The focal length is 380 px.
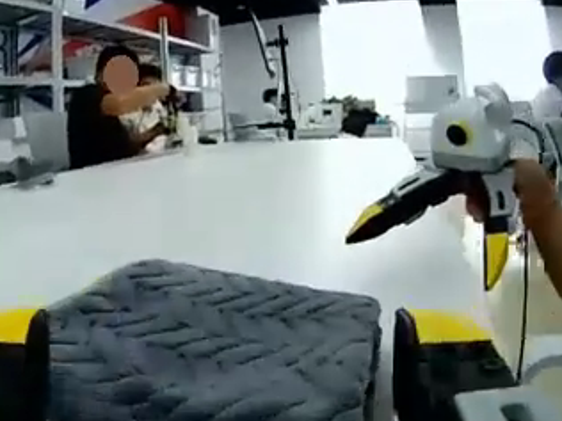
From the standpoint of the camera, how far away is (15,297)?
1.030 ft

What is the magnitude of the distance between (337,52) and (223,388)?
6148 millimetres

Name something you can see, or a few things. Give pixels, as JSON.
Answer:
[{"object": "long white table", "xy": [265, 192]}]

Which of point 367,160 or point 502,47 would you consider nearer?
point 367,160

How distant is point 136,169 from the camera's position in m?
1.19

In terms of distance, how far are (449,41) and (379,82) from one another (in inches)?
54.44

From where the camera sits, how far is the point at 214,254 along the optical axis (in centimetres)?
46.4

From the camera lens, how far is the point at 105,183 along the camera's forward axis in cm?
94.5

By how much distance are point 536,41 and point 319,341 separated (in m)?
6.52

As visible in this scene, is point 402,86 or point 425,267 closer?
point 425,267

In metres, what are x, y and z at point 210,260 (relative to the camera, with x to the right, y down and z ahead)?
(-0.083, 0.061, 0.446)

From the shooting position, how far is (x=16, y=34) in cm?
229.5

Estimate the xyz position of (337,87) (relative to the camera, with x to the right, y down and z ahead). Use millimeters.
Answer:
(926, -1926, 5739)

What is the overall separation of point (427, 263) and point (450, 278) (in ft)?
0.14

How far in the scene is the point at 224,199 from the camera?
2.433 ft

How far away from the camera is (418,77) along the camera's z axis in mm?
5261

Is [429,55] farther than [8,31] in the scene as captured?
Yes

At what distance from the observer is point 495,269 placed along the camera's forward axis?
26.2 centimetres
